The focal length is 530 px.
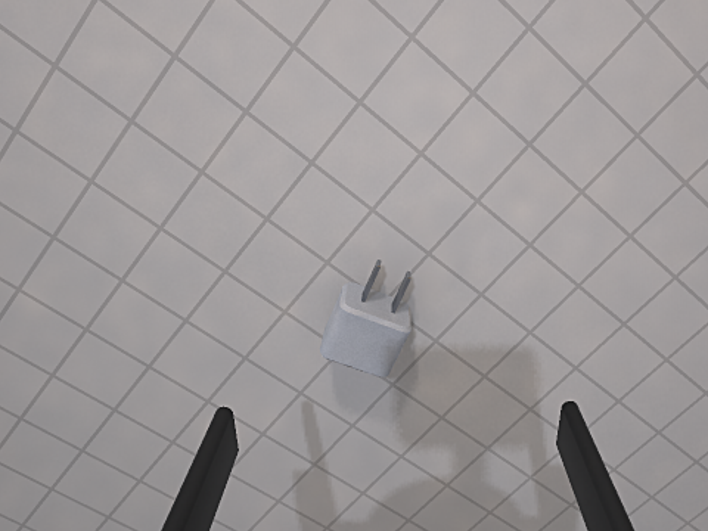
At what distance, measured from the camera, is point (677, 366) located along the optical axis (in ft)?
0.751

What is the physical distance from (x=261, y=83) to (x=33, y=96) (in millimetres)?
81

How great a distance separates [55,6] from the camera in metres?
0.190

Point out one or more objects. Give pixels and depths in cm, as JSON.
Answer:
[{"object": "charger", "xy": [368, 326], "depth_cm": 20.5}]

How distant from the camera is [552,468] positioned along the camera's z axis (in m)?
0.258

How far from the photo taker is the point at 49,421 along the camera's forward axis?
0.867 ft

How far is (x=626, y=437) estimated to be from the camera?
247 mm

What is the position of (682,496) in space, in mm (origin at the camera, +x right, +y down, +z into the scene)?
(169, 119, 260)

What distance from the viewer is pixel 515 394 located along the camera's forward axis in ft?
0.792

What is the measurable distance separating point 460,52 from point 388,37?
26 millimetres

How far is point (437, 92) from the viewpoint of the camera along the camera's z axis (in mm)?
190

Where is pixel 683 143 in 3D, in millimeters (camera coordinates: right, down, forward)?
(128, -47, 189)

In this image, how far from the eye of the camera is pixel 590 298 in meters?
0.219
